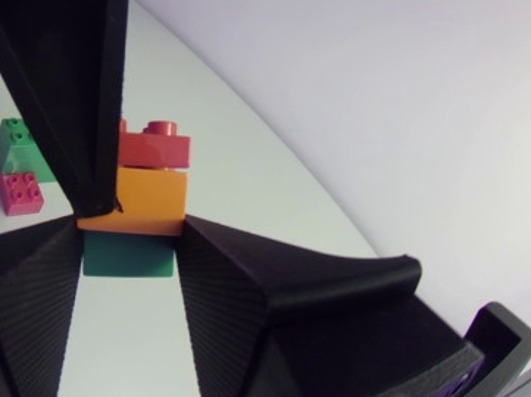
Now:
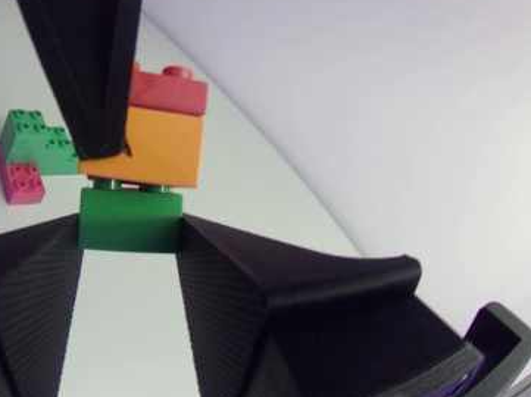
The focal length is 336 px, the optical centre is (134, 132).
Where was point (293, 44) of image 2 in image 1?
[294, 31]
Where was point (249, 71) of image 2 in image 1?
[250, 60]
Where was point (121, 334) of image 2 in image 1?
[126, 342]
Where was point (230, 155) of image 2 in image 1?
[233, 148]
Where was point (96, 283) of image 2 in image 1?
[99, 291]
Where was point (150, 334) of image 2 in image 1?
[156, 340]
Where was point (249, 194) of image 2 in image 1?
[254, 188]
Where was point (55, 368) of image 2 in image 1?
on the gripper
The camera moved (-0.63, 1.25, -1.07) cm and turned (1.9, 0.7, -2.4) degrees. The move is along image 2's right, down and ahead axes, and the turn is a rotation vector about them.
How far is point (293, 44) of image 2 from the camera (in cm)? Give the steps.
Same point in image 1: (294, 31)
Lens distortion: too large to triangulate
Depth ≈ 63.1 cm
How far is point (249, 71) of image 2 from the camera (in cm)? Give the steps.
Same point in image 1: (250, 60)
Lens distortion: too large to triangulate
Depth ≈ 70.9 cm
